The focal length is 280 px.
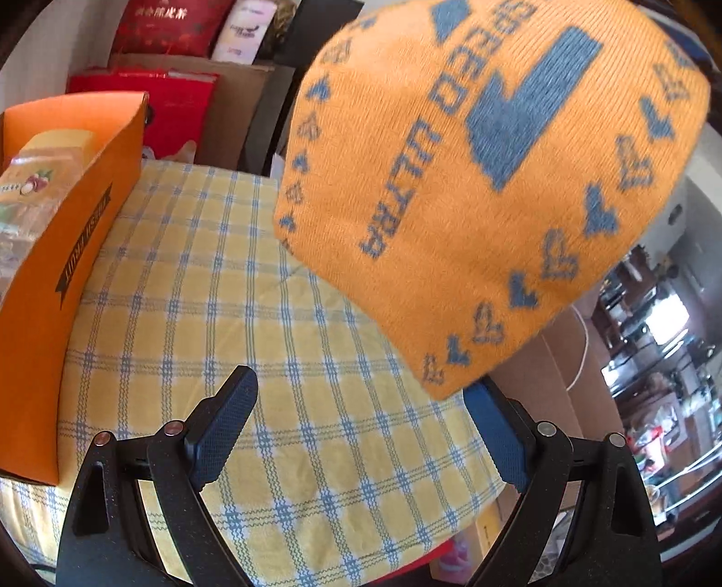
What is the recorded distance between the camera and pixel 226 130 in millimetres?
492

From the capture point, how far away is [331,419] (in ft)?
0.584

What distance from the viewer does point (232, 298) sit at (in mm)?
199

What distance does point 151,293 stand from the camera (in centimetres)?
16.3

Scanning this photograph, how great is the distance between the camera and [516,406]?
80 mm

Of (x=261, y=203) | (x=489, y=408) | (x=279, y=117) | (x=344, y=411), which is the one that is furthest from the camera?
(x=279, y=117)

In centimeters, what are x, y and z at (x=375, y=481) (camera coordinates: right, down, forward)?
(1.0, 12.6, 15.9)

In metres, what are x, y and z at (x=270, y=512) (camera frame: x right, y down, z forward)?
(-0.050, 0.123, 0.117)

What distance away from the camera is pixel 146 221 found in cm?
19.4

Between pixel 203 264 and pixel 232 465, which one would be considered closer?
pixel 232 465

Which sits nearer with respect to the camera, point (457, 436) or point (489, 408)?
point (489, 408)

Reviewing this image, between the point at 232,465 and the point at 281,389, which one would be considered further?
the point at 281,389

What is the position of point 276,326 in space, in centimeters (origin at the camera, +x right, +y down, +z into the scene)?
(-6.3, 2.4, 20.4)

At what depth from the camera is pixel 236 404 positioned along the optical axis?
89 millimetres

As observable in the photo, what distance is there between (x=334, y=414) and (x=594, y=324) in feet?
7.354

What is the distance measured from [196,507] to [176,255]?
8.17 inches

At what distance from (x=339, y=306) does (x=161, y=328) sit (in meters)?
0.149

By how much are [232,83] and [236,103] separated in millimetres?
48

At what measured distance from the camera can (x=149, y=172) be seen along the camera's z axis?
22.5cm

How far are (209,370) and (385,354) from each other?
0.468 feet

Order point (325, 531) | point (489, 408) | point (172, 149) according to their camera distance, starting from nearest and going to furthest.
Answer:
point (489, 408) < point (325, 531) < point (172, 149)

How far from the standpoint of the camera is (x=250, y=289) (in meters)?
0.212

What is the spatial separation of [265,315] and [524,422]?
0.604 ft
